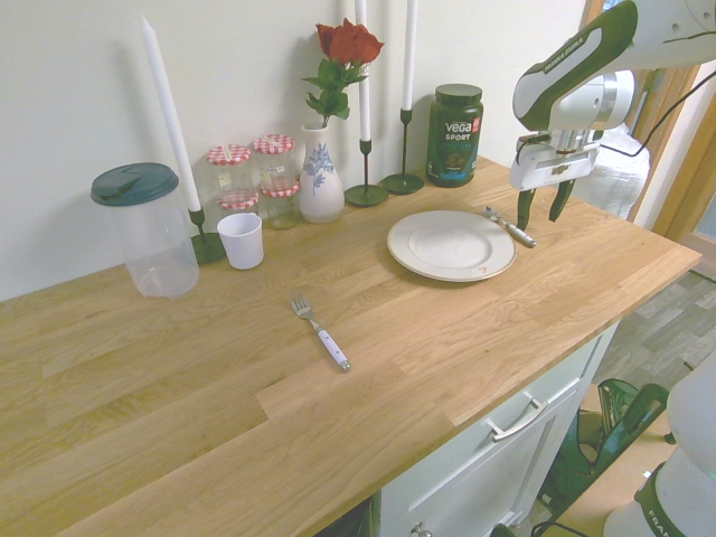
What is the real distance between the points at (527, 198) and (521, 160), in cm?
8.7
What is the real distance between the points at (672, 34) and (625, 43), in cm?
4.6
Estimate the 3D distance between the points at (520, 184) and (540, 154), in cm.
6.1
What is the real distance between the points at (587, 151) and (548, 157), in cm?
10.8
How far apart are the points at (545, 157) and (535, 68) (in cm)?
19.0
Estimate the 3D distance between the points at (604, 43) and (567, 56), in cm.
6.7
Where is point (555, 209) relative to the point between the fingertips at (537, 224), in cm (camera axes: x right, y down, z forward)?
3.7, -3.0, -0.2
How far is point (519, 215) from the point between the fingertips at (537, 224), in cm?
6.1
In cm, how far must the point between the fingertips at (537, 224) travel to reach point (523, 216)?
6.2
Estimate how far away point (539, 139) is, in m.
0.797
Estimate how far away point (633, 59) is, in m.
0.512
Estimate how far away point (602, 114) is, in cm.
66.8
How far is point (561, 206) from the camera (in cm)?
91.3
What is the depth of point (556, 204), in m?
0.918
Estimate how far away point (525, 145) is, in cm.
79.0
